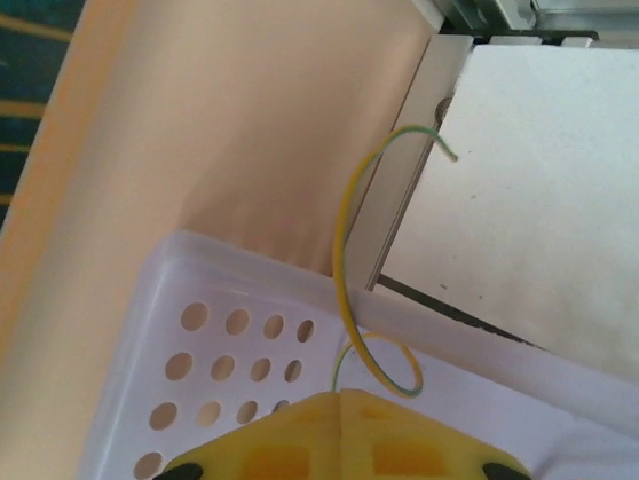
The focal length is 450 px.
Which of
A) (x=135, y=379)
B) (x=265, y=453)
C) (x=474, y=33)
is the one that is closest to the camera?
(x=265, y=453)

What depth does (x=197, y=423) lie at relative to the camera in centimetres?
12.9

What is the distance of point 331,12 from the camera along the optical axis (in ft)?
0.57

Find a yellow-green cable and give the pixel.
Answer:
(339, 266)

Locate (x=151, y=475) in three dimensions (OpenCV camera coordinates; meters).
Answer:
(-0.047, 0.066, 0.126)

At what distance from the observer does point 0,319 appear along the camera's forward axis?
0.13 m

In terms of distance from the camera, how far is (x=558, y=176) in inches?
5.47

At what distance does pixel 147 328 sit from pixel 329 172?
10.4cm

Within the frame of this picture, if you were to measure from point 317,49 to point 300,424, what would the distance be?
143 mm

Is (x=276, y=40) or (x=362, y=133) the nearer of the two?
(x=276, y=40)

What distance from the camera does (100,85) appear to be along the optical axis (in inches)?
5.06

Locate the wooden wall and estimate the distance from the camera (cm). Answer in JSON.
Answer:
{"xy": [228, 107], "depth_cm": 15.6}

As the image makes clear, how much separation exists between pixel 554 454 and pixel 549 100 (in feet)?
0.36

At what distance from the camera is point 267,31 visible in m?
0.16

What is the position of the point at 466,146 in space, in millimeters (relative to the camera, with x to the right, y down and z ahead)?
(53, -34, 161)

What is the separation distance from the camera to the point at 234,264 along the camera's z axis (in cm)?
11.0

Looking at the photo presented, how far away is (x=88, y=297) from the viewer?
0.470 ft

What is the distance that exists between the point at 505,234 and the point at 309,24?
0.338 ft

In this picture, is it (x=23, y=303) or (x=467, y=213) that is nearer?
(x=23, y=303)
